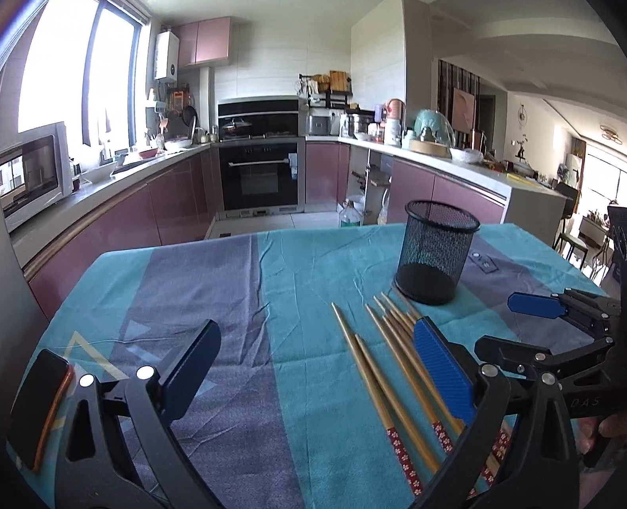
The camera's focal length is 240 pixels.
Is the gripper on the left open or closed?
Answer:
The left gripper is open.
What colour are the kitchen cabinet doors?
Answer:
Pinkish purple.
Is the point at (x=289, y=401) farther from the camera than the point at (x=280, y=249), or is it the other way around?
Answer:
The point at (x=280, y=249).
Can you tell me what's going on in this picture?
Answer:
Two robot grippers reach over a cloth-covered table holding some chopsticks, a black mesh cup and a phone, with a kitchen in the background.
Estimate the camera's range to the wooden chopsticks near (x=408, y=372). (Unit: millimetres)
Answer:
173 millimetres.
